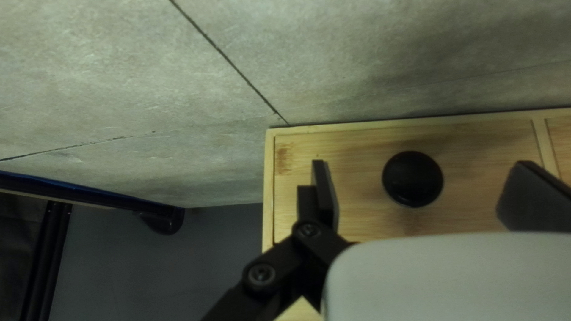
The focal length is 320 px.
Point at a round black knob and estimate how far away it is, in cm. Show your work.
Position in the image: (412, 179)
Endpoints: (392, 199), (432, 159)
Span in the image = sqrt((432 - 392)^2 + (199 - 159)^2) = 57 px
Real span: about 3.0 cm
Distance = focal length * real span / span in the image = 320 * 3.0 / 57 = 16.8 cm
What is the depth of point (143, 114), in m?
0.203
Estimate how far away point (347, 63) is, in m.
0.150
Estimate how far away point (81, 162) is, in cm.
30.2
